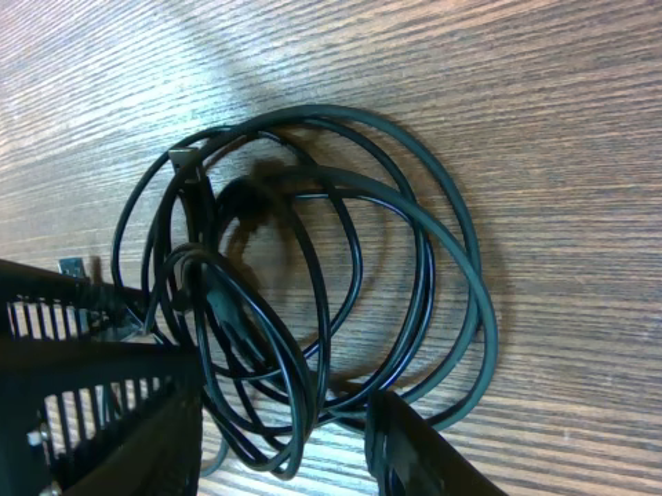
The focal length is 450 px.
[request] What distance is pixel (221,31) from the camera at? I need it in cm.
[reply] Pixel (221,31) sits about 17.7 cm away.
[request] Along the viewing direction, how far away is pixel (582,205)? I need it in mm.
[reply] About 134 mm from the camera.
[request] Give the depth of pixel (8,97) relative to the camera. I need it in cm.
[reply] Its depth is about 25.2 cm.
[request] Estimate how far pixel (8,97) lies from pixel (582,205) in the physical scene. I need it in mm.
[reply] Roughly 302 mm in a straight line.
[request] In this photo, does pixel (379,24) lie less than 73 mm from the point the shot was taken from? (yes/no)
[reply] no
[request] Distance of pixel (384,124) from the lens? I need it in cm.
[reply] Looks like 15.2 cm.
